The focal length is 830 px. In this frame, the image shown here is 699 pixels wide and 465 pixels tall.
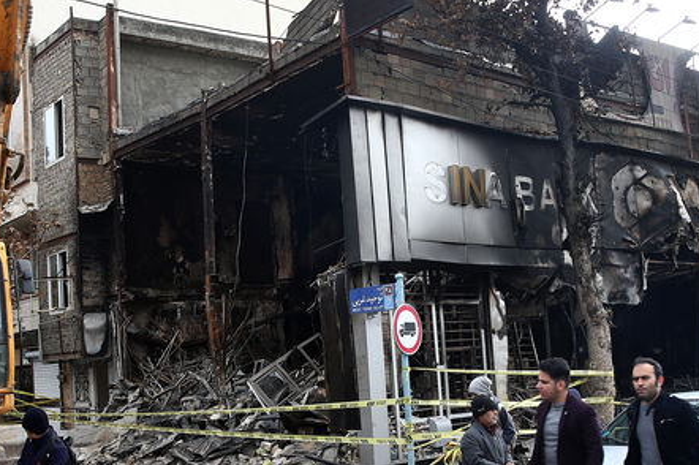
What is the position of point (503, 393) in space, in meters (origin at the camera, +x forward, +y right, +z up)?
(15.16, 2.86, -2.98)

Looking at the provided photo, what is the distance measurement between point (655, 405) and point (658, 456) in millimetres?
352

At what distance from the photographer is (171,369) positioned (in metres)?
18.1

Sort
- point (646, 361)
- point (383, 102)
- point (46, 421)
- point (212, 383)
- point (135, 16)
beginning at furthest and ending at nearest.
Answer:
point (135, 16) > point (212, 383) > point (383, 102) > point (46, 421) > point (646, 361)

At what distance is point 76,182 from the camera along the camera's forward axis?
18.9 m

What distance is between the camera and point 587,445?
5749 mm

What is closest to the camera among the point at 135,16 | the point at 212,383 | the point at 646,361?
the point at 646,361

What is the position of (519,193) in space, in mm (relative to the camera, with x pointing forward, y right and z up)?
(16243, 3305, 736)

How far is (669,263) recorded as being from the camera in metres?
19.1

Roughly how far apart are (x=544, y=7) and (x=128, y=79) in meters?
11.1

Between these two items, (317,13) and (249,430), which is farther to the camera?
(317,13)

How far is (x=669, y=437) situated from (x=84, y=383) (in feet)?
55.2

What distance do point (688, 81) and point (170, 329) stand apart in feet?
47.2

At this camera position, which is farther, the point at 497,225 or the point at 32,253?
the point at 32,253

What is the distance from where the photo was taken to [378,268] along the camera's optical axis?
44.8ft

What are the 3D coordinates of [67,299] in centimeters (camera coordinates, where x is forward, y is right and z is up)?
(1943, -670, -160)

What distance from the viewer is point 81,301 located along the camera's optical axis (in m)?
18.5

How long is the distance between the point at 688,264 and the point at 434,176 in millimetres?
7938

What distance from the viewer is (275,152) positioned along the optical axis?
1910cm

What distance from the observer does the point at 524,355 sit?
1713 cm

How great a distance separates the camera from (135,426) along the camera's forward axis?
49.3ft

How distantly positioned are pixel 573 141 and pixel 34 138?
44.9ft

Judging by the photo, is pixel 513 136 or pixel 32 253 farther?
pixel 32 253
